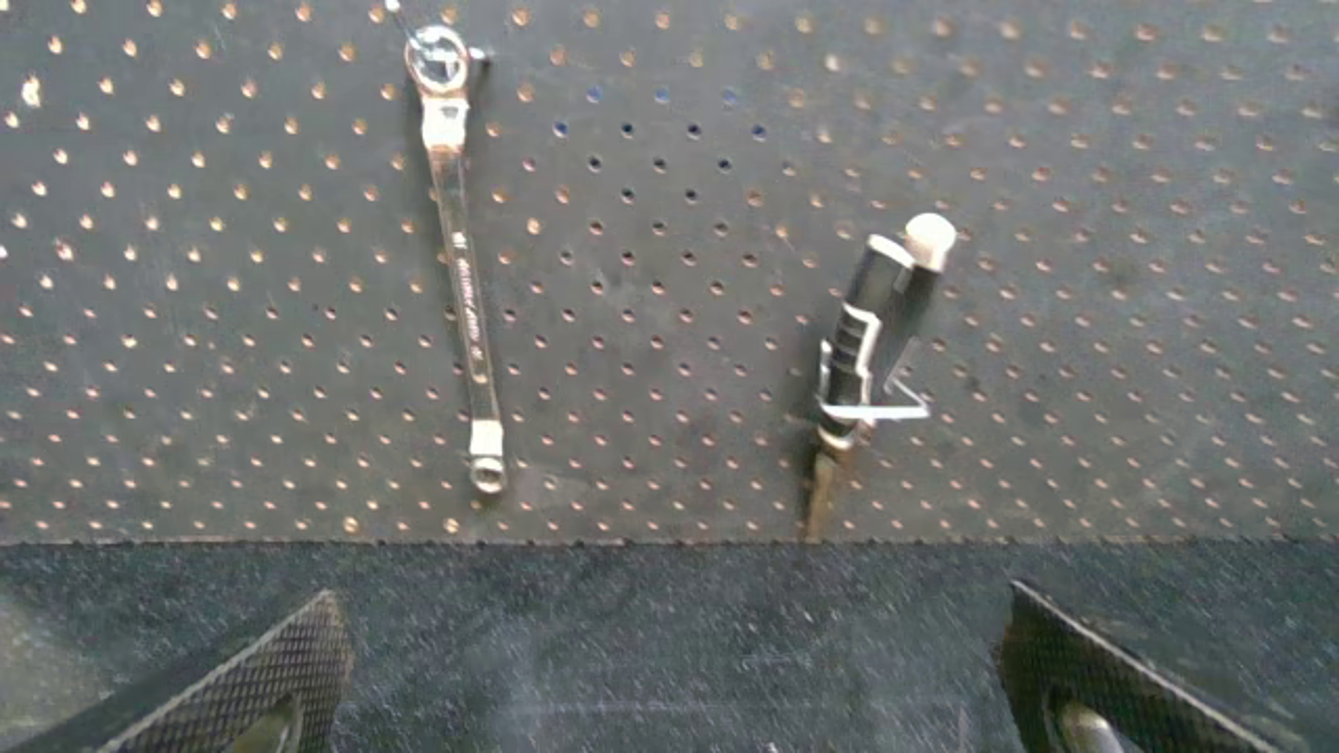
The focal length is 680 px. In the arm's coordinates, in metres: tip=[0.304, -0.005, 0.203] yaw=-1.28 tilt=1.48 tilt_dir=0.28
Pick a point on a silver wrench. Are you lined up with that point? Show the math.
Silver wrench: pixel (440, 55)
Going straight down, the gripper lands: below the image
Error right in the image ≈ -0.091 m
Error up in the image ≈ 0.195 m
Image right, in the arm's axes = (cos(yaw), sin(yaw)) = (cos(-1.28), sin(-1.28)) = (0.287, -0.958)
Image up, in the arm's axes = (-sin(yaw), cos(yaw)) = (0.958, 0.287)
Move = error right * image right + error up * image up = -0.091 * (0.287, -0.958) + 0.195 * (0.958, 0.287) = (0.161, 0.143) m
Goal = tip + move = (0.304, -0.005) + (0.161, 0.143) = (0.465, 0.138) m
Length of the move = sqrt(0.161^2 + 0.143^2) = 0.215 m
Lined up (within 0.02 m)? 0.215 >= 0.02, so no
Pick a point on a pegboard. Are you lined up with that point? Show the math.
Pegboard: pixel (704, 139)
Going straight down, the gripper lands: below the image
Error right in the image ≈ 0.005 m
Error up in the image ≈ 0.216 m
Image right, in the arm's axes = (cos(yaw), sin(yaw)) = (cos(-1.28), sin(-1.28)) = (0.287, -0.958)
Image up, in the arm's axes = (-sin(yaw), cos(yaw)) = (0.958, 0.287)
Move = error right * image right + error up * image up = 0.005 * (0.287, -0.958) + 0.216 * (0.958, 0.287) = (0.208, 0.057) m
Goal = tip + move = (0.304, -0.005) + (0.208, 0.057) = (0.512, 0.052) m
Length of the move = sqrt(0.208^2 + 0.057^2) = 0.216 m
Lined up (within 0.02 m)? 0.216 >= 0.02, so no
